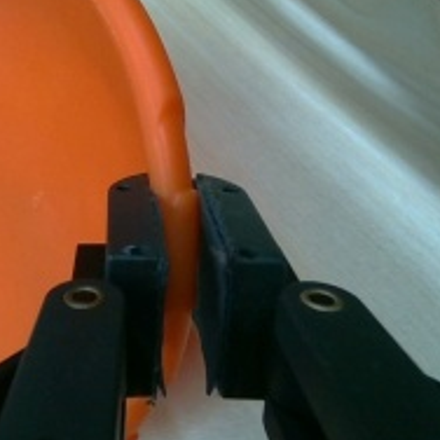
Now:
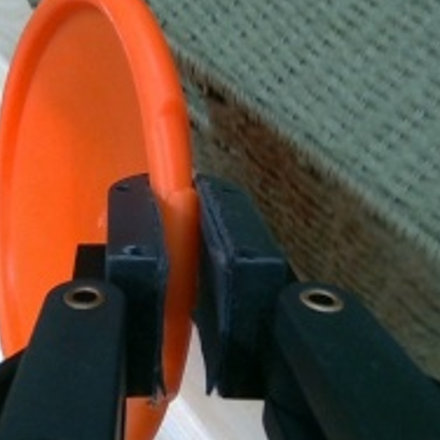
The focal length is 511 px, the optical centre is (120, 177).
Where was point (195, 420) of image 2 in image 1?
hidden
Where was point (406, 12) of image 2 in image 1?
out of view
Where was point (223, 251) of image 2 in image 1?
on the gripper
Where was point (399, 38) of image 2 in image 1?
out of view
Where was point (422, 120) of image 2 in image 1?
out of view
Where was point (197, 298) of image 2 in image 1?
on the gripper
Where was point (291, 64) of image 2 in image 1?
out of view
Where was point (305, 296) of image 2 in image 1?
on the gripper
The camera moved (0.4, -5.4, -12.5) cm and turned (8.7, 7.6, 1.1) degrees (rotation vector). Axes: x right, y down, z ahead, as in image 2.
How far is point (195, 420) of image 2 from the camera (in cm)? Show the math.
In image 1: hidden, so can't triangulate
Estimated depth ≈ 25.6 cm
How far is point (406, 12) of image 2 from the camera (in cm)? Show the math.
In image 1: out of view, so can't triangulate
Estimated depth ≈ 32.3 cm
